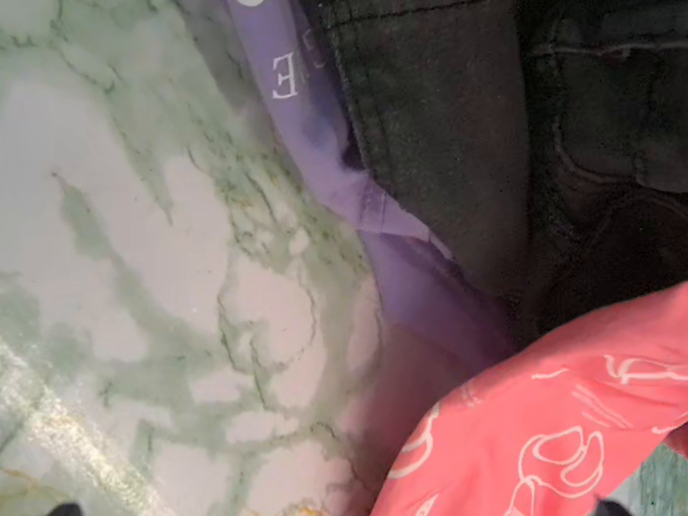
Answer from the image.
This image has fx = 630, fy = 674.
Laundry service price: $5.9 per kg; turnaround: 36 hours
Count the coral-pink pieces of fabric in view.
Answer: There is one coral-pink piece of fabric.
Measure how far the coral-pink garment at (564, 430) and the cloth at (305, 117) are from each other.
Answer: 6.2 inches
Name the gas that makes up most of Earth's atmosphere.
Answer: Nitrogen
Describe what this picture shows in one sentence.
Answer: A dark garment with visible stitching, a purple piece of material with white lettering and a coral-pink fabric with white line drawings lie on a green and white marbled surface.
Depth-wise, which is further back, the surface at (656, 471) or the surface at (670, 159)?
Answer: the surface at (656, 471)
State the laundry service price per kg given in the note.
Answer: $5.9 per kg
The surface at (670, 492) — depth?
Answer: 22.1 inches
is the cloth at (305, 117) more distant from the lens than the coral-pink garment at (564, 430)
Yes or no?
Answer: no
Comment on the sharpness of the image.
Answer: Somewhat soft and grainy
